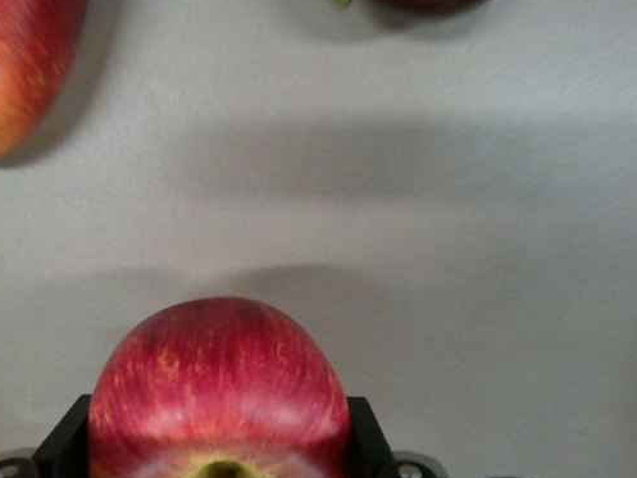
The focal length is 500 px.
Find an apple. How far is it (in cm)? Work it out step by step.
Pixel: (219, 412)
Opposite edges: (89, 421), (349, 421)
Apparent size = 349 − 89 = 260 px
True size ≈ 7.1 cm
Depth = focal length × true size / apparent size = 500 × 7.1 / 260 = 13.7 cm
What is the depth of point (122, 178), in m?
0.199
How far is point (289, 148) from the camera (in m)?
0.197
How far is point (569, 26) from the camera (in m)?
0.188
